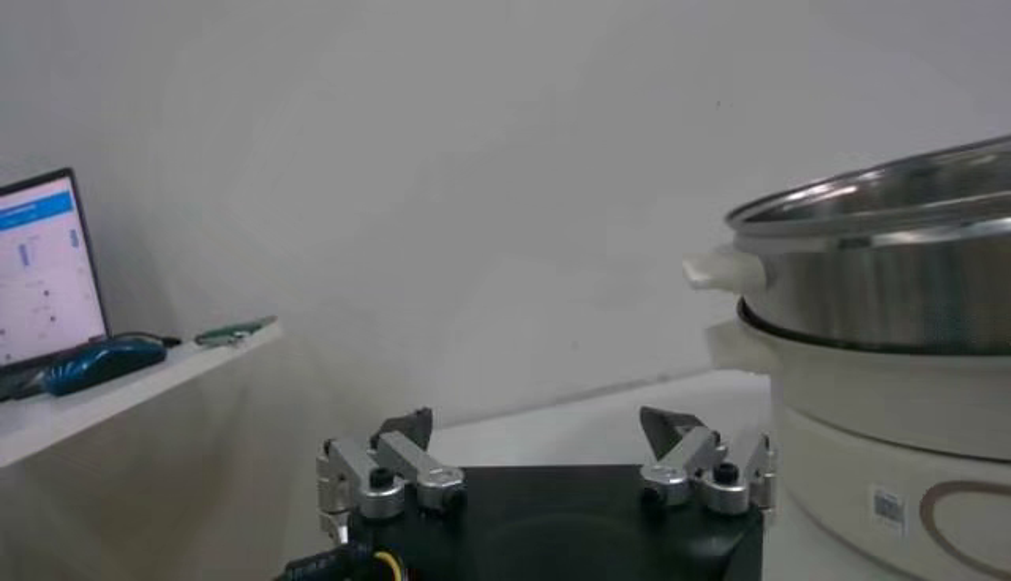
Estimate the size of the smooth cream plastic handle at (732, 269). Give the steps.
True span ≈ 5.2 cm
Edges: (683, 269), (763, 269)
Span in pixels = 763 - 683 = 80 px
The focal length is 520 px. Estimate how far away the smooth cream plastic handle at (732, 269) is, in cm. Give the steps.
Depth = focal length × true span / span in pixels = 520 × 5.2 / 80 = 33.8 cm
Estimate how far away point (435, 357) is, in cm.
72.5
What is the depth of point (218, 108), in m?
0.691
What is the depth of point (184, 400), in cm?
78.6
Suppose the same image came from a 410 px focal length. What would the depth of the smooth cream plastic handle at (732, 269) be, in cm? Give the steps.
Depth = focal length × true span / span in pixels = 410 × 5.2 / 80 = 26.6 cm
